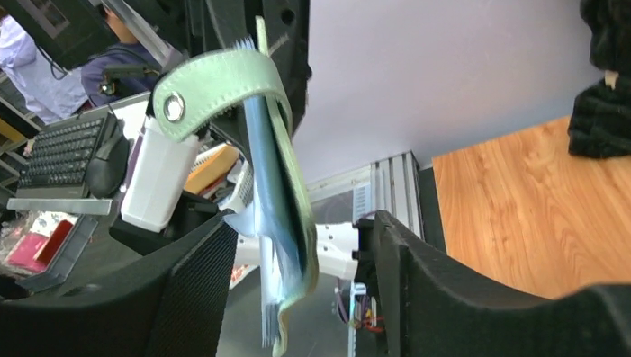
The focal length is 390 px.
Input: What's the 3D distance point x=266, y=5 to point x=517, y=193, in millimetres? A rough figure will do. Reply in plain English.
Output: Point x=266, y=5 and point x=517, y=193 sit about 550 mm from each other.
Input: Does point x=601, y=200 or point x=165, y=334 sit farther from the camera? Reply in plain English.
Output: Measured from the camera, the farther of point x=601, y=200 and point x=165, y=334 is point x=601, y=200.
Input: How far back from the lens is point x=89, y=263, in millimetres? A rough figure will do. Reply in plain English.
Output: The distance from the camera to point x=89, y=263 comes out to 3020 mm.
Input: What depth does the camera see point x=266, y=5 at, in millimetres? A rough figure will do. Reply in plain English.
Output: From the lens, point x=266, y=5 is about 197 mm away.
